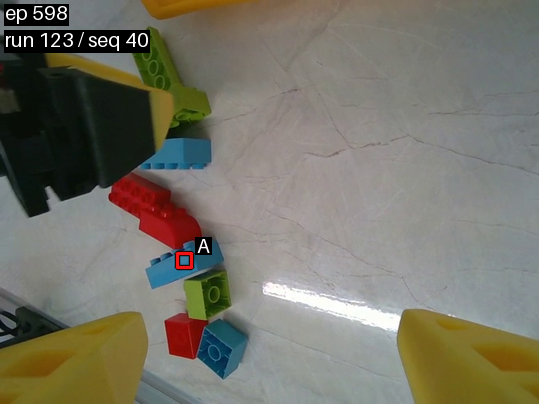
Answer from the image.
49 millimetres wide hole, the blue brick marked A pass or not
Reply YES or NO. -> YES.
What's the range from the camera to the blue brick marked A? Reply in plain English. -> The depth at the blue brick marked A is 262 millimetres.
